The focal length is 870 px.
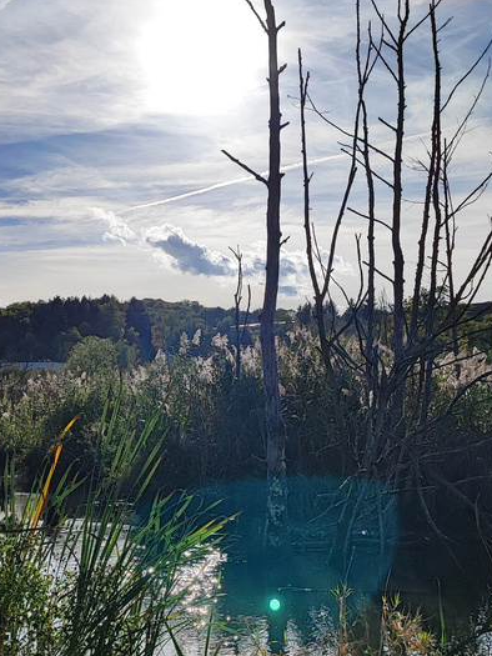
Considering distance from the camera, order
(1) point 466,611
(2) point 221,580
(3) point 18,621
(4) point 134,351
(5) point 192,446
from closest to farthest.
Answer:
(3) point 18,621, (1) point 466,611, (2) point 221,580, (5) point 192,446, (4) point 134,351

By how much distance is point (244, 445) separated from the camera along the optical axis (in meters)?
10.3

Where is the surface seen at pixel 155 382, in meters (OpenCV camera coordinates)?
(-1.23, 0.75, 11.84)

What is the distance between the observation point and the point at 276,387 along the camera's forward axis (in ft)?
27.9

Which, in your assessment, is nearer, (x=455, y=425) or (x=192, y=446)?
(x=455, y=425)

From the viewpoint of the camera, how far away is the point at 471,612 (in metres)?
6.31

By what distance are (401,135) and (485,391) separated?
3.31 metres

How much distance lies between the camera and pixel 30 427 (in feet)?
38.8

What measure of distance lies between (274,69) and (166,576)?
19.2 ft

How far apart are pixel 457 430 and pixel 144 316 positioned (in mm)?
26673

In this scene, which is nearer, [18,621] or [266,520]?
[18,621]

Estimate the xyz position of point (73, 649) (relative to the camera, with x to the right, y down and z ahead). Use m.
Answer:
(-0.73, 1.35, 3.67)

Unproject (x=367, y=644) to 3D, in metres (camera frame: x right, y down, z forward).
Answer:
(0.65, 1.70, 4.71)

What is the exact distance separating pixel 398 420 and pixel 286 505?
181 centimetres

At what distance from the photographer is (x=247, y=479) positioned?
10080 mm

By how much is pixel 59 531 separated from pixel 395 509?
5.24m

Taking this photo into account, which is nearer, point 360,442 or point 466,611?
point 466,611

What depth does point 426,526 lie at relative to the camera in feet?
28.6

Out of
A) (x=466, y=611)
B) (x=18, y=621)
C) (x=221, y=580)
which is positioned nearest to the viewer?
(x=18, y=621)

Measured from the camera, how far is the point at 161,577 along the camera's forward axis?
403 cm

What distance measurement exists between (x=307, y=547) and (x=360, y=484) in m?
0.90

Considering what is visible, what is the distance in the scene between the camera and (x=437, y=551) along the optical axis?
806 centimetres

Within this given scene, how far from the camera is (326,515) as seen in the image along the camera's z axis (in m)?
8.49
